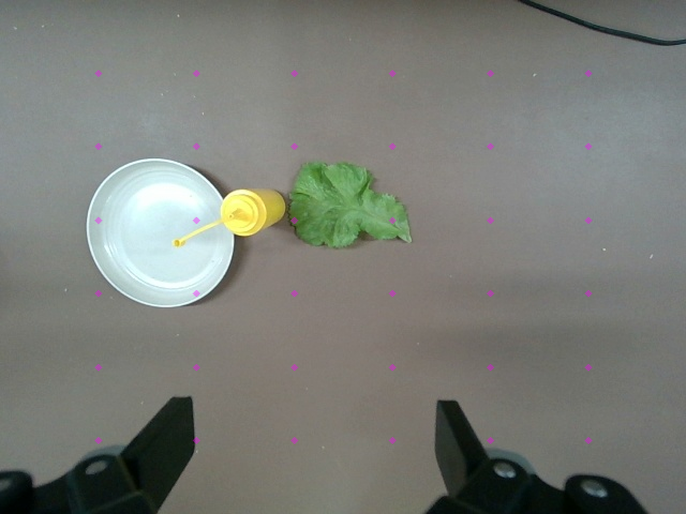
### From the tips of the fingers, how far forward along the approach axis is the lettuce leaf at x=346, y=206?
15.6 in

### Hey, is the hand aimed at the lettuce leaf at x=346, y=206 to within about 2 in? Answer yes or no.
No

